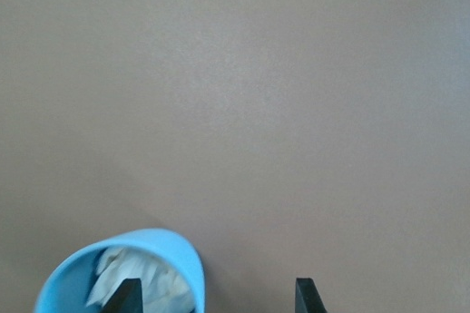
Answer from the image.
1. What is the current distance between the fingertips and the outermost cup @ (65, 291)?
Around 0.079 m to the outermost cup @ (65, 291).
